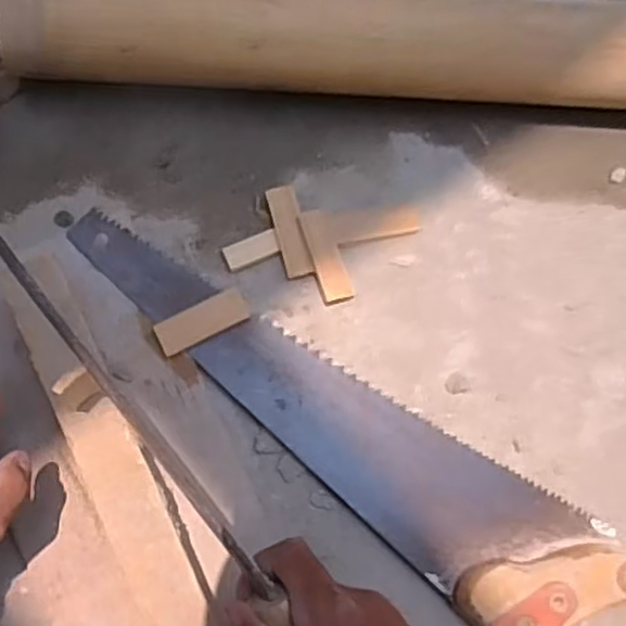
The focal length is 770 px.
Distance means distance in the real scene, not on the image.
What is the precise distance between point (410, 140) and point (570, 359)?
19.4cm

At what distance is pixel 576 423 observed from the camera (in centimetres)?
55.9

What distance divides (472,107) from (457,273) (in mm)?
130

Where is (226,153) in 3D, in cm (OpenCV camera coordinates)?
(-6.7, -11.3, 57.4)

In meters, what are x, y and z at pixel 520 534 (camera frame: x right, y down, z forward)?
(0.135, 0.150, 0.522)

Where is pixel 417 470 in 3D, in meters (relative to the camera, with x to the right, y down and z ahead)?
(0.067, 0.108, 0.523)

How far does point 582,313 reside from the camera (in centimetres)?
59.3

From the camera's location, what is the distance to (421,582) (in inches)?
19.91

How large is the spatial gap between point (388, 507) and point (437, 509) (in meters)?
0.033

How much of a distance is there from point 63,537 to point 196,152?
0.948 feet

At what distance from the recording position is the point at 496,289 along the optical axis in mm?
574

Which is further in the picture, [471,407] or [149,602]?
[471,407]

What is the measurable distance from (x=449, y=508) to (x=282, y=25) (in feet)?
1.113

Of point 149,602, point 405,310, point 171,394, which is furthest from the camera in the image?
point 405,310

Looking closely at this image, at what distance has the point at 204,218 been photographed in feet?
1.802

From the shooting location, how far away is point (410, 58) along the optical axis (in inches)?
22.01

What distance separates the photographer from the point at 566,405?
0.563 metres

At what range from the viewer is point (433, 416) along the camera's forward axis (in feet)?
1.793

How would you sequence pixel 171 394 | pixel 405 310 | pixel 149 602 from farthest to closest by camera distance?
pixel 405 310 → pixel 171 394 → pixel 149 602

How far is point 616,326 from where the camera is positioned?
59.6 centimetres

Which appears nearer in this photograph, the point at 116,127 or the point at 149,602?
the point at 149,602

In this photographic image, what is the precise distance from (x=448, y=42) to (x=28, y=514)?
16.46 inches

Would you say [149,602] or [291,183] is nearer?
[149,602]
